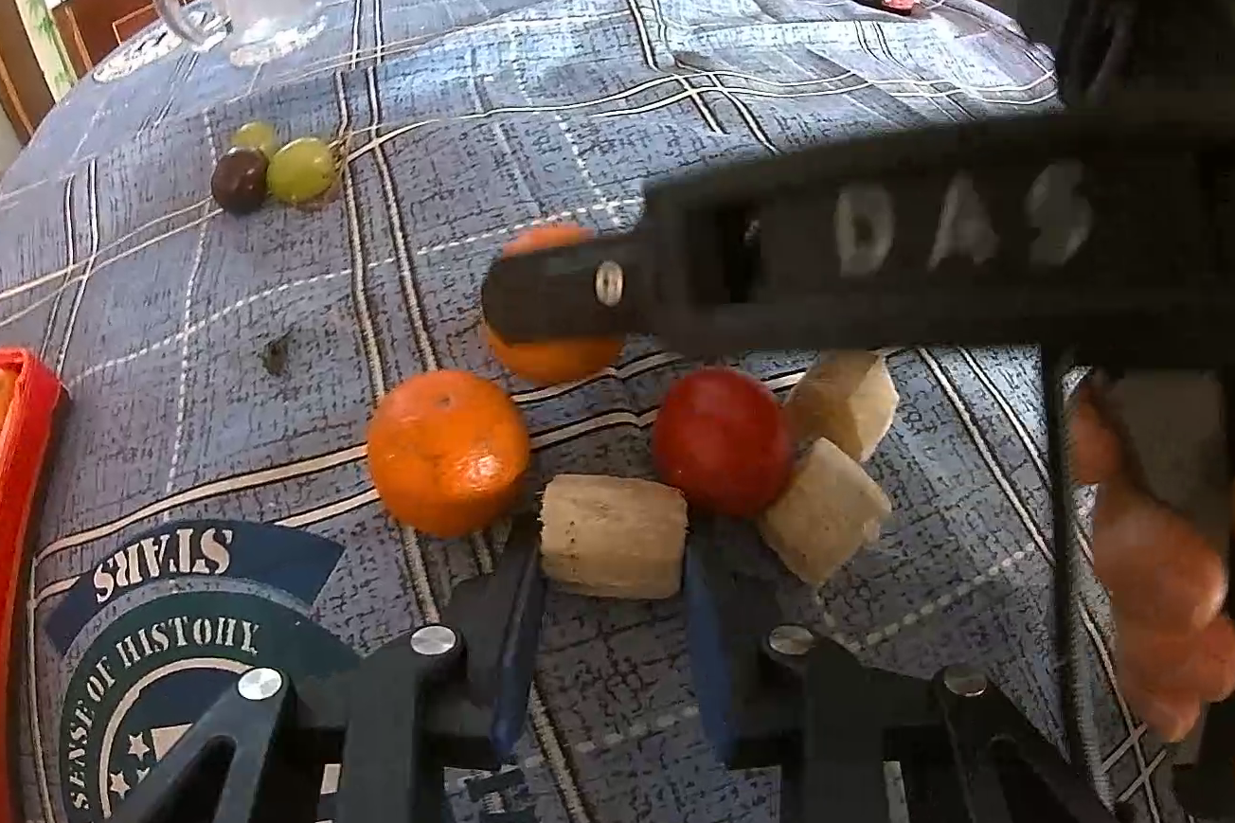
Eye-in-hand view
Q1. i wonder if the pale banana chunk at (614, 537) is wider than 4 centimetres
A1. No

